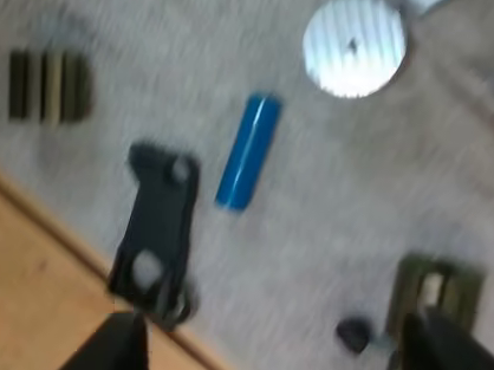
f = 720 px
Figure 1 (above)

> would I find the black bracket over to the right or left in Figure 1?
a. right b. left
b
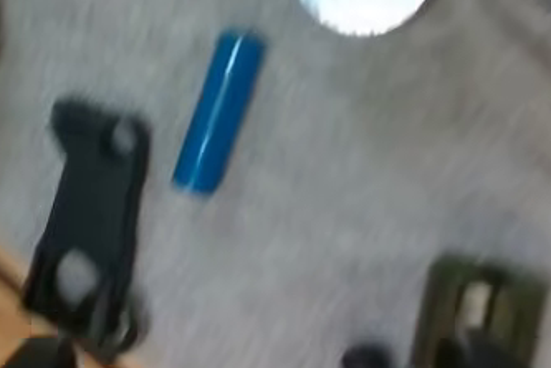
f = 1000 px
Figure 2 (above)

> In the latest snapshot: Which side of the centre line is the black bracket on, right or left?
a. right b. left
b
